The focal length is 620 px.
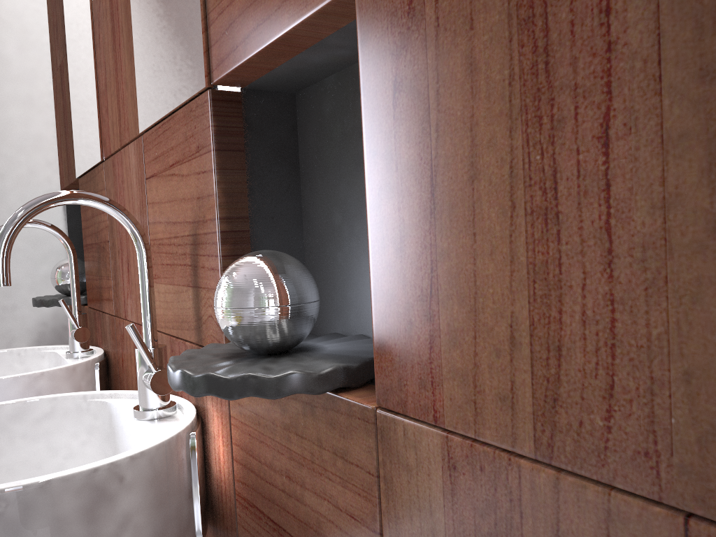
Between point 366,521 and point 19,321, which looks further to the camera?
point 19,321

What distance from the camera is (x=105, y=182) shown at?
49.8 inches

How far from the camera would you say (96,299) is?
4.72 ft

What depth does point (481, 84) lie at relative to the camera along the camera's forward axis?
1.18 ft

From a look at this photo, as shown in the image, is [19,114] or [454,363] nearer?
[454,363]

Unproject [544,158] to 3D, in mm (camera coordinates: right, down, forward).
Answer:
(98, -58, 326)

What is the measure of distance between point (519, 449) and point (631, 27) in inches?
8.9

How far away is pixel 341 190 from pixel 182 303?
0.31m

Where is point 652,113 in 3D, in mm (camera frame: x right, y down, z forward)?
(131, -69, 275)

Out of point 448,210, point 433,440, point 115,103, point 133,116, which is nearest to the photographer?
point 448,210

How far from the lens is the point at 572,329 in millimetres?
319

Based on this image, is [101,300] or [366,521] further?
[101,300]

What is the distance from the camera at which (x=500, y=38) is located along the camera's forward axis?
1.14ft

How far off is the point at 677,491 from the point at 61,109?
177 centimetres

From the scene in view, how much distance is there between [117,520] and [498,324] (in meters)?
0.49

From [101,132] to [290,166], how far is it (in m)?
0.65

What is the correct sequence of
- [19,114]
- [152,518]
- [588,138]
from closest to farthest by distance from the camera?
[588,138] < [152,518] < [19,114]

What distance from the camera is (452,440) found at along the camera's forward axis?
40 cm

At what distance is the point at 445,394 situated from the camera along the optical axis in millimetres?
407

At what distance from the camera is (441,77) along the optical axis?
39cm

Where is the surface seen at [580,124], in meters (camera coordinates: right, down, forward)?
(0.11, -0.07, 0.31)

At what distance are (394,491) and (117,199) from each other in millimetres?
915

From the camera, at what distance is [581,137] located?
306 millimetres
